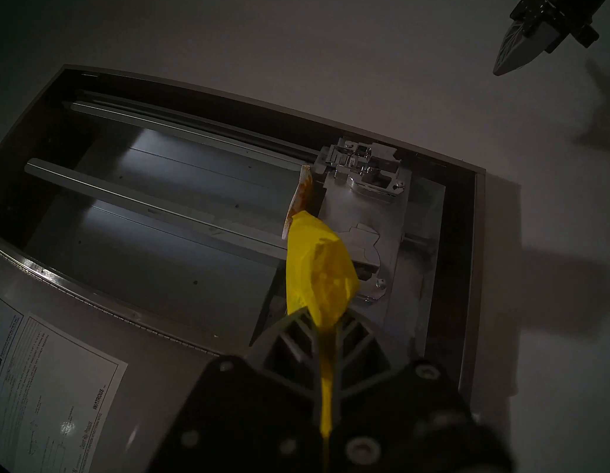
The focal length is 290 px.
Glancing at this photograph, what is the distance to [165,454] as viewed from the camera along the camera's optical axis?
0.054 metres

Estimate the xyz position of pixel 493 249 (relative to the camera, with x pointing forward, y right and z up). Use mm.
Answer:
(355, 253, -18)

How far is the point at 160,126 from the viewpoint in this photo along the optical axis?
37.1cm

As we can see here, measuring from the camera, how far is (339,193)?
0.331 m

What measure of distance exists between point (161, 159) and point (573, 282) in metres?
0.650

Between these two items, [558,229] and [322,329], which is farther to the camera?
[558,229]

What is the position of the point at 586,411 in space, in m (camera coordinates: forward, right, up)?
(0.270, 0.367, -0.234)

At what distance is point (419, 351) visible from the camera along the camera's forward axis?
0.267 metres

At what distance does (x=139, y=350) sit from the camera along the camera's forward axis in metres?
0.254

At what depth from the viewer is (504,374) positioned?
29.3 cm

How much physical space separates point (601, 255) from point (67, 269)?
807 mm

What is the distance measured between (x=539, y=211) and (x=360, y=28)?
17.48 inches

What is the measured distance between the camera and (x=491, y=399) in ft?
0.924

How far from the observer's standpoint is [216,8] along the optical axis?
1.668ft

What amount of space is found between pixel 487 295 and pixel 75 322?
459 millimetres

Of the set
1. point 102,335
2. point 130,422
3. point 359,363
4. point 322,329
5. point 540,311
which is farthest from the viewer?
point 540,311

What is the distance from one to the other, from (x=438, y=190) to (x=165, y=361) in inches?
13.70

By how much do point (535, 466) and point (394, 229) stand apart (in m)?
0.334

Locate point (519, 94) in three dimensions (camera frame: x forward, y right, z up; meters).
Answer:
(0.473, 0.413, 0.277)

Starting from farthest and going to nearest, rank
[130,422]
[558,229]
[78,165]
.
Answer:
[78,165]
[558,229]
[130,422]

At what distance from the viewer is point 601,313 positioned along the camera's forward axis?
12.73 inches

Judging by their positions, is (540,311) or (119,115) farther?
(119,115)

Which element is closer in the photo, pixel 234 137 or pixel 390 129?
pixel 234 137
